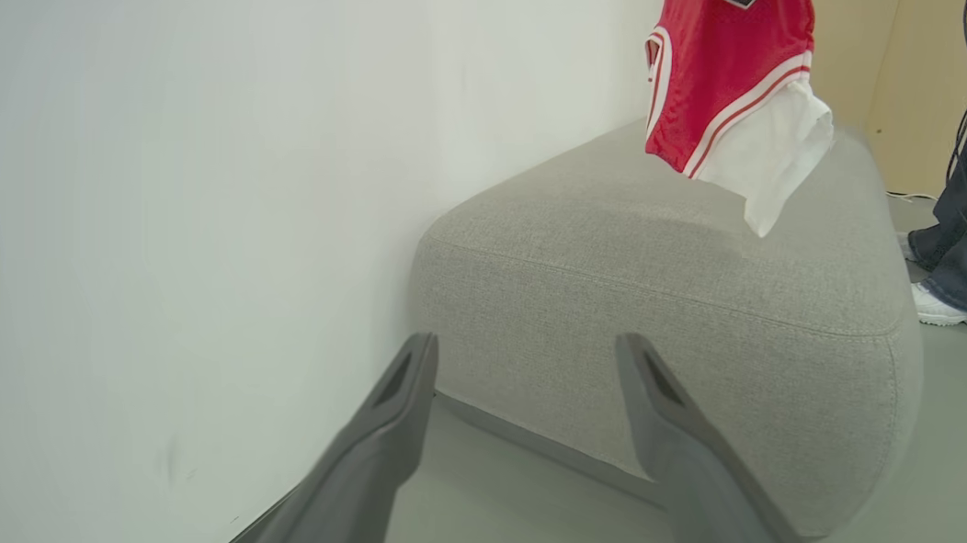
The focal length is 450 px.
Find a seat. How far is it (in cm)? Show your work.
Location: (684, 268)
Edges: (429, 228), (922, 361)
Size in pixels = √((922 − 429)² + (361 − 228)²) = 511 px
Real size ≈ 51.5 cm
Distance from the camera = focal length × real size ÷ size in pixels = 450 × 51.5 ÷ 511 = 45.4 cm
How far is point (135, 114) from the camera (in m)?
0.332
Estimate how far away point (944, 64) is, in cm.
134.8
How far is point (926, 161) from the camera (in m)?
1.476
